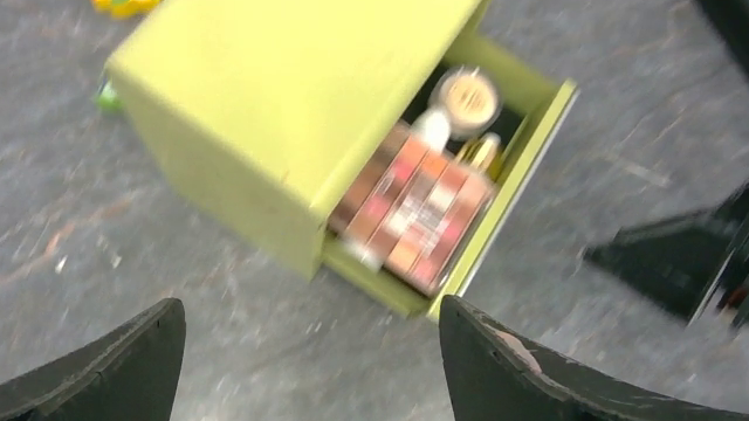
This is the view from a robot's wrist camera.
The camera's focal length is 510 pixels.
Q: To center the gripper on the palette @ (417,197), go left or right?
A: right
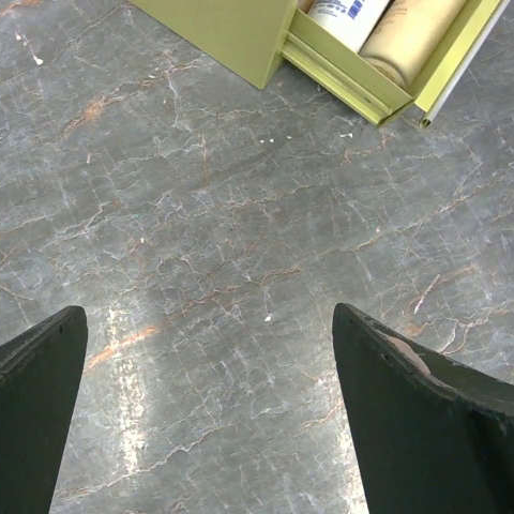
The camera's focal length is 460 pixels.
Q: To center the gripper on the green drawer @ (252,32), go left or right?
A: right
